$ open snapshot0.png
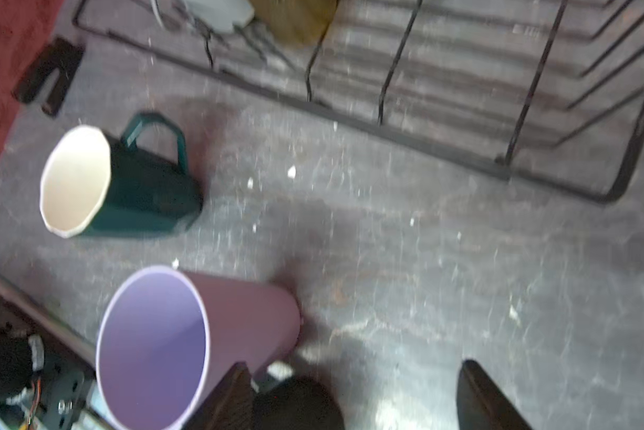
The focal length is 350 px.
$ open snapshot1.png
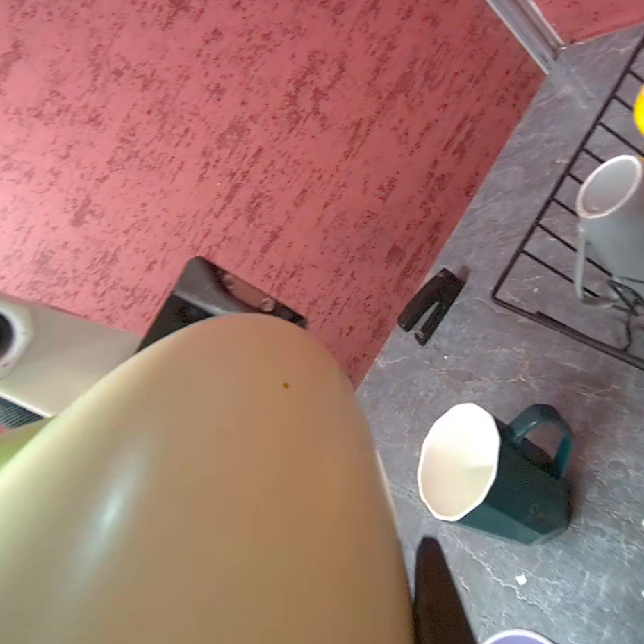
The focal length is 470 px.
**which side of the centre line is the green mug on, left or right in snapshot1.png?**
right

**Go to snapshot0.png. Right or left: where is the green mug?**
left

